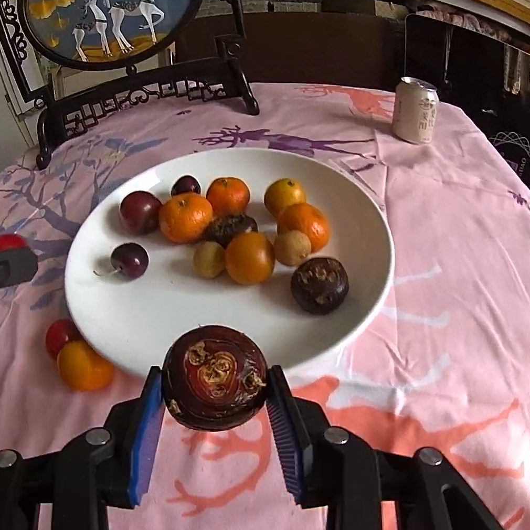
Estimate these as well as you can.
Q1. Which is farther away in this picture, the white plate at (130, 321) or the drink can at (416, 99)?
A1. drink can

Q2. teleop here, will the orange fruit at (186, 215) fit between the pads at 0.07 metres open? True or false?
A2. True

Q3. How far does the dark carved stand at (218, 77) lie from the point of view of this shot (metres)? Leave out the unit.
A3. 0.475

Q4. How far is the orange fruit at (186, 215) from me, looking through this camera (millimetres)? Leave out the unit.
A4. 250

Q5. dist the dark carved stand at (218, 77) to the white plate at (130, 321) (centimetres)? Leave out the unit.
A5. 47.2

